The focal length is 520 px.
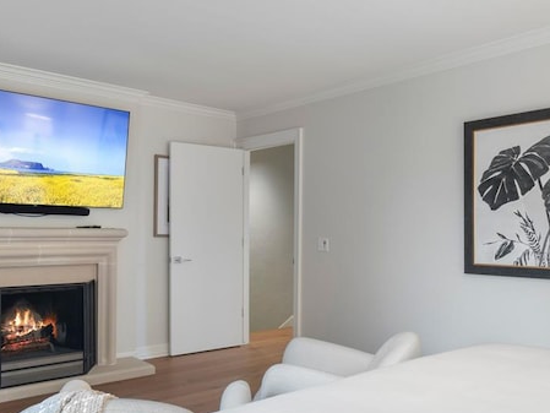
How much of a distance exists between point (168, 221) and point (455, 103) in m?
2.76

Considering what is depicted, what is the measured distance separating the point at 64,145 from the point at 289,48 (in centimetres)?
194

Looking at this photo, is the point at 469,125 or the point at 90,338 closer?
the point at 469,125

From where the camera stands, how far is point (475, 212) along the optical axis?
3.46 m

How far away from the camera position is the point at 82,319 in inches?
168

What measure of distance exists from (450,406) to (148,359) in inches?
154

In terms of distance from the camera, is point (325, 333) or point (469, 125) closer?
point (469, 125)

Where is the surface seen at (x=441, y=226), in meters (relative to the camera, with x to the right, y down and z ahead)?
(1.17, 0.14, 3.67)

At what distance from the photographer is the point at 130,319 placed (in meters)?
4.67

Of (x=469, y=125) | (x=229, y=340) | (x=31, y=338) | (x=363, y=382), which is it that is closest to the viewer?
(x=363, y=382)

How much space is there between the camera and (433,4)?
9.22 feet

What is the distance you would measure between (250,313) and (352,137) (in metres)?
3.08

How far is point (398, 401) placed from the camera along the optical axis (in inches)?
52.6

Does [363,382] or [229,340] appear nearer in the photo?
[363,382]

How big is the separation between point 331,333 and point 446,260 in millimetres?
1268

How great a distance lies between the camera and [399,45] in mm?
3446

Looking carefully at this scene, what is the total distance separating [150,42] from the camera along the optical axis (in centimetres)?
336

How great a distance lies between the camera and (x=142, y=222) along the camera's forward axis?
4844 mm

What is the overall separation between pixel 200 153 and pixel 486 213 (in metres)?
2.79

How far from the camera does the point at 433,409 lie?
1280 mm

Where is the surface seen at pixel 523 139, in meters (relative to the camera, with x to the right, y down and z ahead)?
(1.53, -0.41, 3.24)

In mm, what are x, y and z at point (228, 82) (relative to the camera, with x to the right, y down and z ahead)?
(-387, -1023, 4323)

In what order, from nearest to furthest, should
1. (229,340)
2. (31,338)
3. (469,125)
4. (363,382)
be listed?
(363,382) < (469,125) < (31,338) < (229,340)
